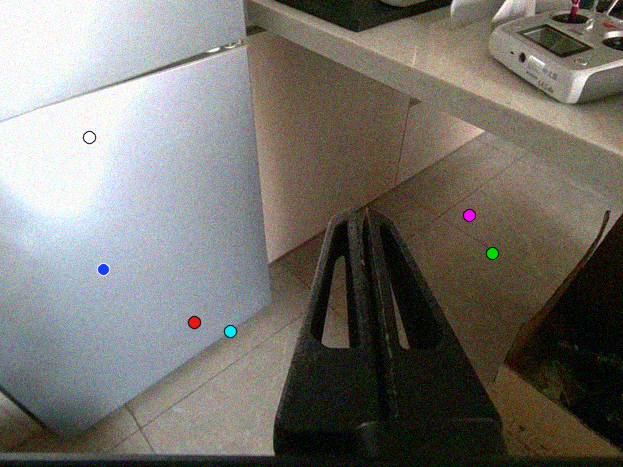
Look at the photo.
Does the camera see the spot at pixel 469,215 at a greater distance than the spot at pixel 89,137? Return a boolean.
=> true
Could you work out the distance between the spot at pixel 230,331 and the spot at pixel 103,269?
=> Best guess: 0.488 m.
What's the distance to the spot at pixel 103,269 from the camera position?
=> That's 0.815 m.
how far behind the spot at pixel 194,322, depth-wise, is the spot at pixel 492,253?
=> Around 0.382 m, I think.
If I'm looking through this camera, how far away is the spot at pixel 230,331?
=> About 1.223 m.
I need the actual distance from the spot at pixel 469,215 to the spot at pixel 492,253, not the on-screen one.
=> Best guess: 0.193 m.
